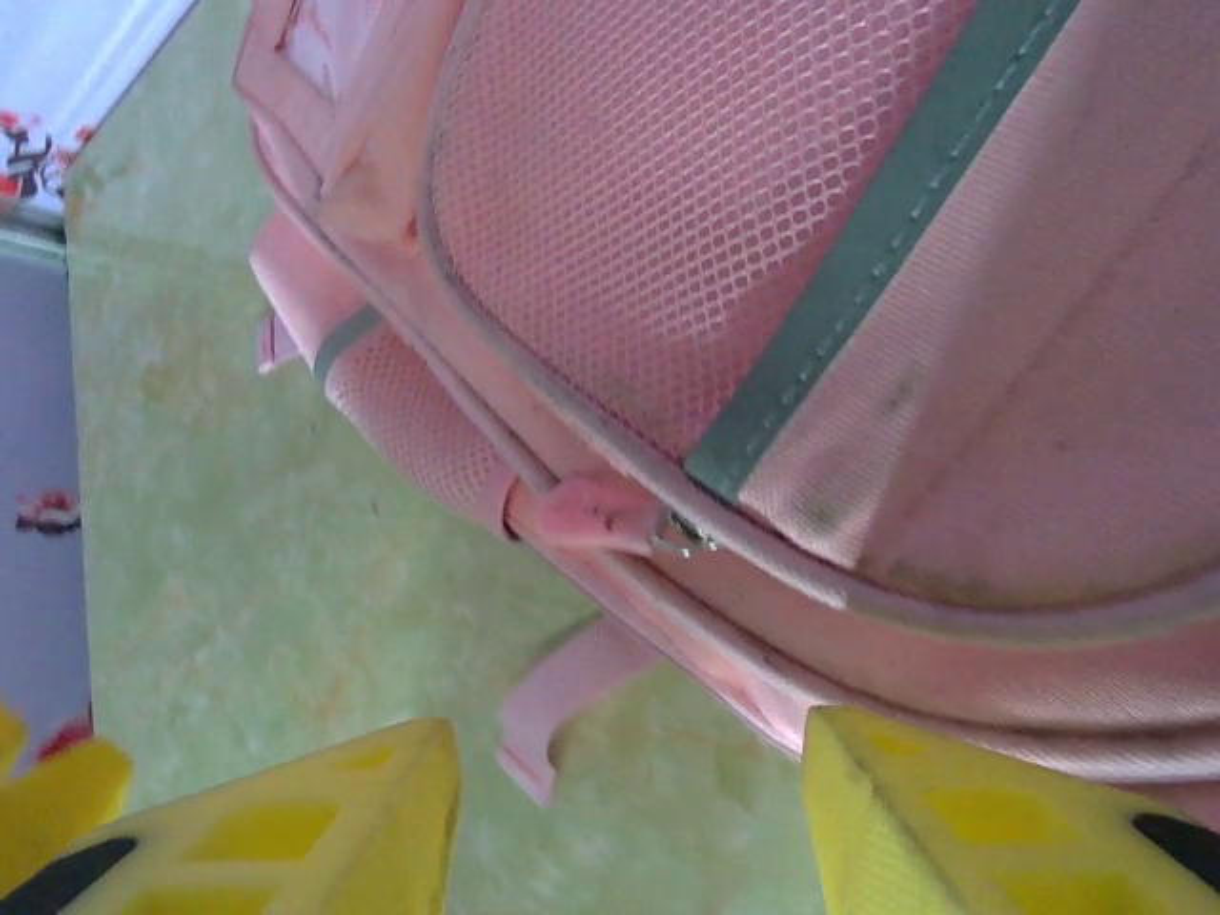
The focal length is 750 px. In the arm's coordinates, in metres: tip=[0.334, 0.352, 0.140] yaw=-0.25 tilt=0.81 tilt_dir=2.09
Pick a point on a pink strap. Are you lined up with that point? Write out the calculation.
Pink strap: pixel (603, 656)
Going straight down, the gripper lands at: (788, 686)
Offset right in the image ≈ -0.098 m
Offset up in the image ≈ -0.011 m, ignoring height (the point only appears above the landing spot because of the viewpoint)
Image right, in the arm's axes = (cos(yaw), sin(yaw)) = (cos(-0.25), sin(-0.25)) = (0.969, -0.247)
Image up, in the arm's axes = (-sin(yaw), cos(yaw)) = (0.247, 0.969)
Move = offset right · image right + offset up · image up = -0.098 · (0.969, -0.247) + (-0.011) · (0.247, 0.969) = (-0.098, 0.014) m
New position = tip + move = (0.334, 0.352) + (-0.098, 0.014) = (0.236, 0.366) m
Distance to move = √((-0.098)² + 0.014²) = 0.099 m
Lined up (within 0.02 m)? 0.099 ≥ 0.02, so no
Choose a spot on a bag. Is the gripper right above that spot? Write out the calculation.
Bag: pixel (637, 380)
Going straight down, the gripper lands at: (788, 686)
Offset right in the image ≈ -0.011 m
Offset up in the image ≈ 0.052 m
Image right, in the arm's axes = (cos(yaw), sin(yaw)) = (cos(-0.25), sin(-0.25)) = (0.969, -0.247)
Image up, in the arm's axes = (-sin(yaw), cos(yaw)) = (0.247, 0.969)
Move = offset right · image right + offset up · image up = -0.011 · (0.969, -0.247) + 0.052 · (0.247, 0.969) = (0.002, 0.053) m
New position = tip + move = (0.334, 0.352) + (0.002, 0.053) = (0.336, 0.405) m
Distance to move = √(0.002² + 0.053²) = 0.053 m
Lined up (within 0.02 m)? 0.053 ≥ 0.02, so no
